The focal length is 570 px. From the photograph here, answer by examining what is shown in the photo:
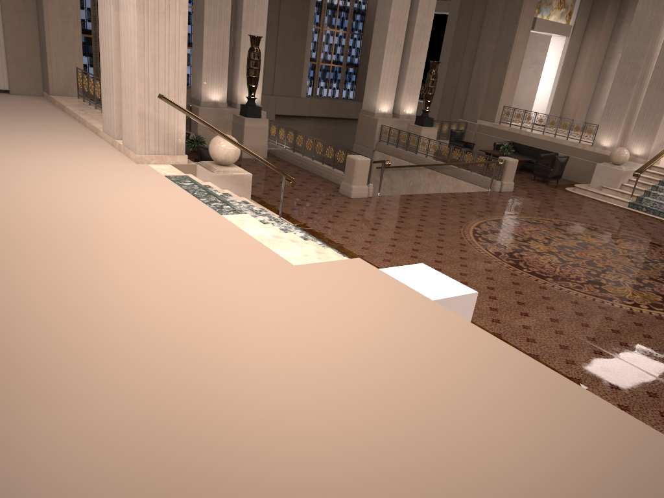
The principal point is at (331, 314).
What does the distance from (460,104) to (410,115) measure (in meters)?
3.56

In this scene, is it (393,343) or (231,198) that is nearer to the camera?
(393,343)

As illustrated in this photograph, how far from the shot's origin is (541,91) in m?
22.6

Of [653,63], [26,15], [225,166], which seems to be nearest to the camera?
[225,166]

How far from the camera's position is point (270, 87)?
22764 mm

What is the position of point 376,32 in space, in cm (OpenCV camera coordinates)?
(135, -856, 1736)

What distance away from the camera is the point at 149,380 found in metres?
3.29

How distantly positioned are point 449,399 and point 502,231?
8.34 m

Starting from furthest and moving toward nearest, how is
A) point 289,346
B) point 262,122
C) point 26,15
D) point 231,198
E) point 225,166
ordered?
point 262,122, point 26,15, point 225,166, point 231,198, point 289,346

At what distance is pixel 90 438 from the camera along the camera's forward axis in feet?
9.12

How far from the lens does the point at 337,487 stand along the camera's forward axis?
2.69 m

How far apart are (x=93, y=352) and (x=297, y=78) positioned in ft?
72.4

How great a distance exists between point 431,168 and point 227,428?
14.6 metres

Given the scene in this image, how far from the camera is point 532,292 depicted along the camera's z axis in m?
8.25

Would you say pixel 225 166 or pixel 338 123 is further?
pixel 338 123

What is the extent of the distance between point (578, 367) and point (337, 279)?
305 cm

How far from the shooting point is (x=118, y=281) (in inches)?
175

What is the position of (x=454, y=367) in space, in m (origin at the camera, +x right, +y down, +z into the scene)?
(0.84, 0.36, 3.89)

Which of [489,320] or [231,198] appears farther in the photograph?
[231,198]

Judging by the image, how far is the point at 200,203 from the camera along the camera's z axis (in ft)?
21.9

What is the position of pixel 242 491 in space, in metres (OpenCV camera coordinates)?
(-0.41, 0.80, 2.59)

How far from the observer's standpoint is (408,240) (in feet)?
32.1

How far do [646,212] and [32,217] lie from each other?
568 inches
